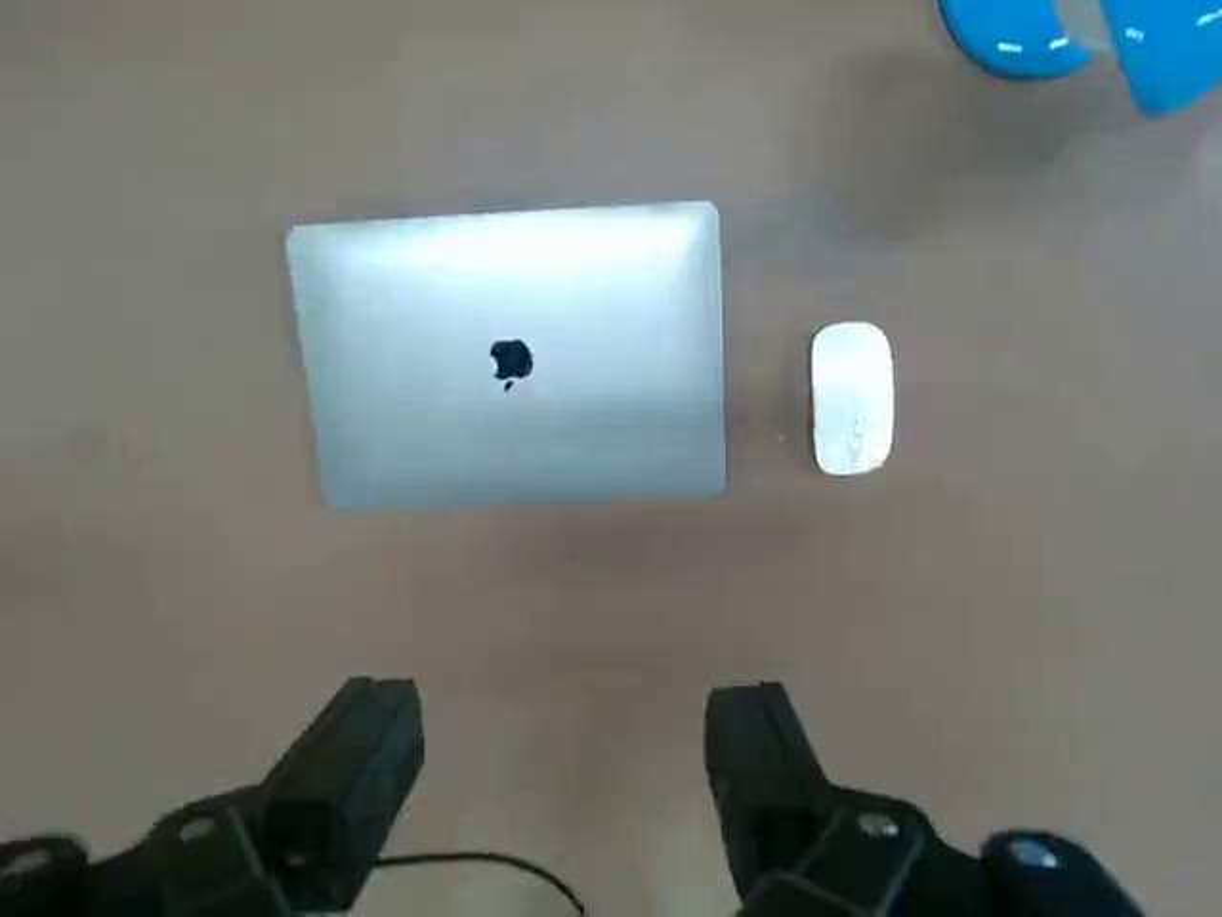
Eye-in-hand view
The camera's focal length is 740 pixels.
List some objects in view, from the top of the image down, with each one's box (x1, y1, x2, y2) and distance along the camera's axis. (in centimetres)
silver laptop: [286, 203, 726, 508]; 53.7 cm
white computer mouse: [810, 321, 895, 476]; 53.0 cm

